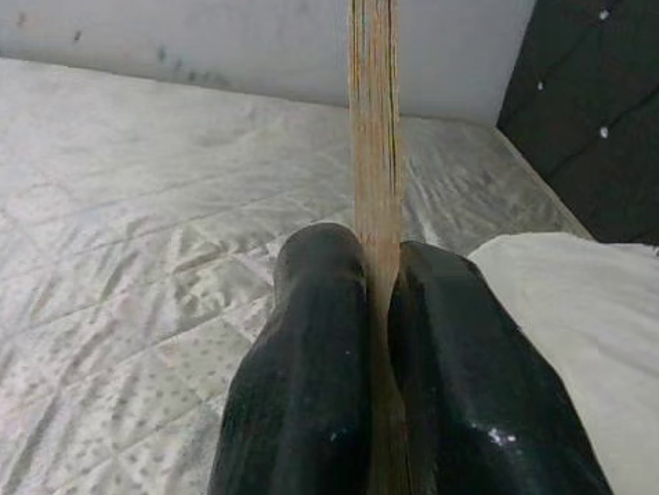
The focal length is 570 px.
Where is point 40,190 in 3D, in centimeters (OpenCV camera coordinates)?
(-42.7, -8.5, 83.3)

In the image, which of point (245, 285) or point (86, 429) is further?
point (245, 285)

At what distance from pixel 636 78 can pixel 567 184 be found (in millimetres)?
241

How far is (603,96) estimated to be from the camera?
1.005 m

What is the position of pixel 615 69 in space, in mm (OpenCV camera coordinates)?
(509, -316, 975)

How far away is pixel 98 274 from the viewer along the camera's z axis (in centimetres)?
69.8

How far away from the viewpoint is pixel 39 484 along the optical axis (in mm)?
472

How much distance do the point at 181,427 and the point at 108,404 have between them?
0.074 m

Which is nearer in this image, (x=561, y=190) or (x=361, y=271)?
(x=361, y=271)

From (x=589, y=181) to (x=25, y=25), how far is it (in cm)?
123.6

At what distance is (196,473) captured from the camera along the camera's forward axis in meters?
0.503

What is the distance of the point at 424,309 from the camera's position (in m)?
0.072

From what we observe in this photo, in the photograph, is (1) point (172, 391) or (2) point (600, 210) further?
(2) point (600, 210)

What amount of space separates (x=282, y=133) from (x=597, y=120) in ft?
1.994

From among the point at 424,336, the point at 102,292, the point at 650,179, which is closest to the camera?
the point at 424,336

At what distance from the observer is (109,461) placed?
0.499 metres

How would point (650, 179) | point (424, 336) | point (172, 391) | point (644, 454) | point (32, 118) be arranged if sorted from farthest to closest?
point (32, 118), point (650, 179), point (172, 391), point (644, 454), point (424, 336)

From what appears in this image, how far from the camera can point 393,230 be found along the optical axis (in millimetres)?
93

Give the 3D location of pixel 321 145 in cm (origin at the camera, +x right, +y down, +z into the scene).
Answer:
(-1.6, -20.7, 113.7)

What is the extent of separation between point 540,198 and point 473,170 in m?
0.146

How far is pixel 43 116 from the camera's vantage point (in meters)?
1.034

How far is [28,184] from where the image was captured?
2.750 feet

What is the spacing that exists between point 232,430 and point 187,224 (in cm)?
78.4
